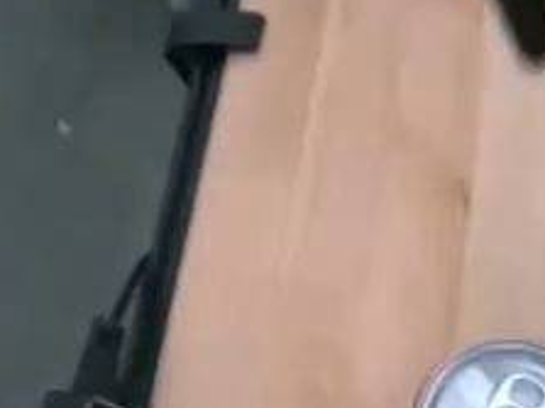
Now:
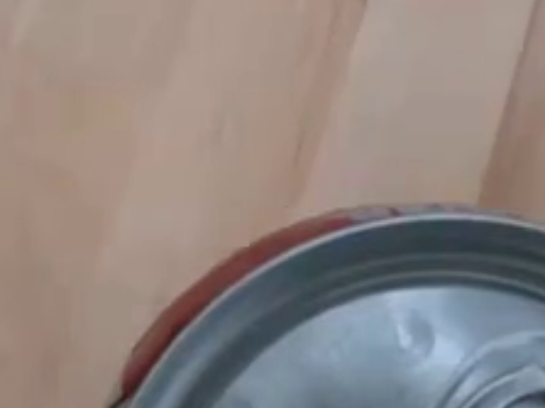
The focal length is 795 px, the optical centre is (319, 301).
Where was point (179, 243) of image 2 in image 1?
[393, 363]
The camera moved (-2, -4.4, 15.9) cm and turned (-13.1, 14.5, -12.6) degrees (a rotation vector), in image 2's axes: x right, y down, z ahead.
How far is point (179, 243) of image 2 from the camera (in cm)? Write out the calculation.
In image 1: (393, 363)
Lens distortion: small
Without the rotation = (393, 363) rotated by (13.1, -14.5, 12.6) degrees = (196, 173)
Disparity in y = 173 - 243 = -70 px
Pixels from centre = 173 - 301 = -128 px
Depth = (focal length × move down - pixels from centre × move ahead) / disparity = (795 × (-4.4) - (-128) × 15.9) / (-70) = (-3498 - (-2035.2)) / (-70) = -1462.8 / (-70) = 20.9 cm
